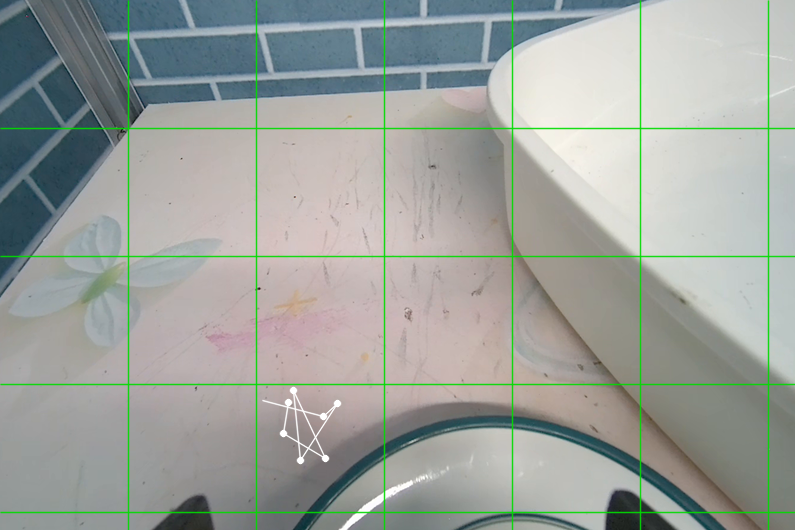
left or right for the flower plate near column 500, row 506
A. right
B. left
A
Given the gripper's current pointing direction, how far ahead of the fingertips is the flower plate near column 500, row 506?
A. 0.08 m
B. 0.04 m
B
